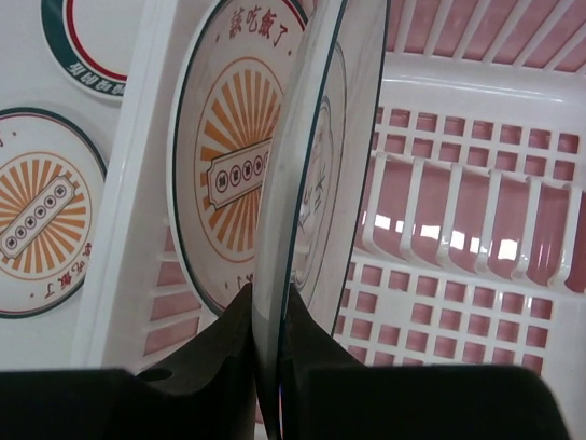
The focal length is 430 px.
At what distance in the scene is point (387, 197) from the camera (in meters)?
0.31

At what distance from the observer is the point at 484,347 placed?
29.5 centimetres

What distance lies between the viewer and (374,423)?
0.03m

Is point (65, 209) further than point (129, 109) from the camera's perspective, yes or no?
Yes

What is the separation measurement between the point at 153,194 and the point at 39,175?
21.7 centimetres

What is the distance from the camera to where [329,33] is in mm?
108

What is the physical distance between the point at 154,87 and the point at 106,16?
0.739 feet

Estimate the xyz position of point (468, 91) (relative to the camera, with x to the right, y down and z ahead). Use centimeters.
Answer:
(12.8, -9.4, 31.5)

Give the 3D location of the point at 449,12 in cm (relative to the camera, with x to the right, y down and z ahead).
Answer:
(9.2, -12.2, 25.4)

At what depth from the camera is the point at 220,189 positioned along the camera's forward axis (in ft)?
0.70

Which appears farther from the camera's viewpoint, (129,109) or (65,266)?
(65,266)

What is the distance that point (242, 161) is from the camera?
230 millimetres

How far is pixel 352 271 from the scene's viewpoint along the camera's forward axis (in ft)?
1.02

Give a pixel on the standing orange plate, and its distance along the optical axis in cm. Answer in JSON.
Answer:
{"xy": [222, 148], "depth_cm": 21.0}

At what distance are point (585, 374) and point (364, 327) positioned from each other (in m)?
0.15

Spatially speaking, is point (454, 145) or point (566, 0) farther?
point (454, 145)

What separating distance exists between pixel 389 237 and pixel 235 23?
181 millimetres

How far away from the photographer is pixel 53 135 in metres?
0.36

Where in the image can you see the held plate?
(317,137)
